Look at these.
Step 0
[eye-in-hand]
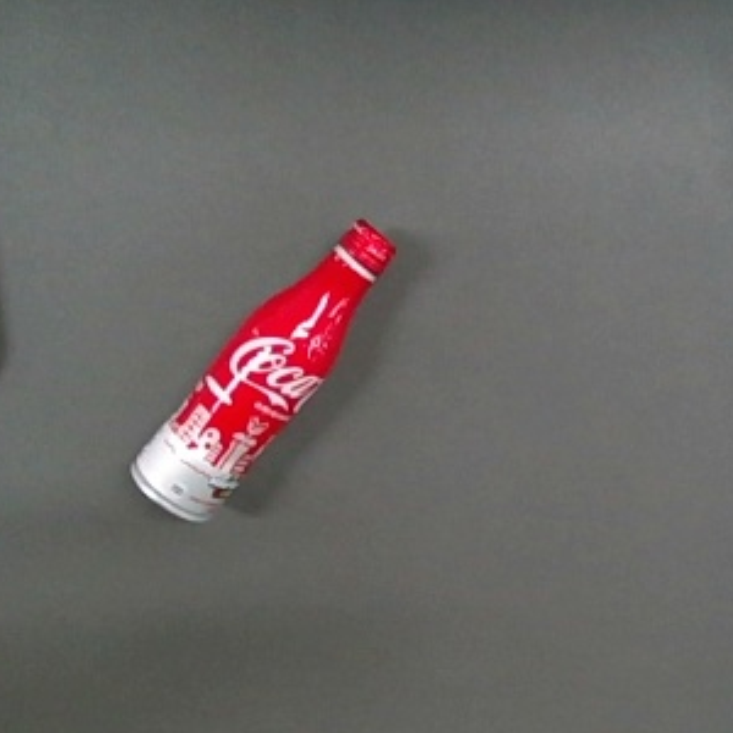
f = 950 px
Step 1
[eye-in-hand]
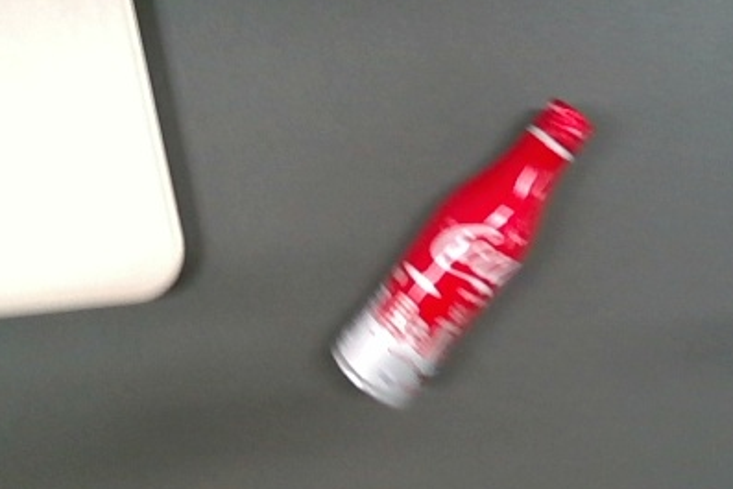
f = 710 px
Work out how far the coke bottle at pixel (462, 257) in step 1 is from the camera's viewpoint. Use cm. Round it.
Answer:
37 centimeters.
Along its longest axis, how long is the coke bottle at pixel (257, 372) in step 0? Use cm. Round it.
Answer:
19 centimeters.
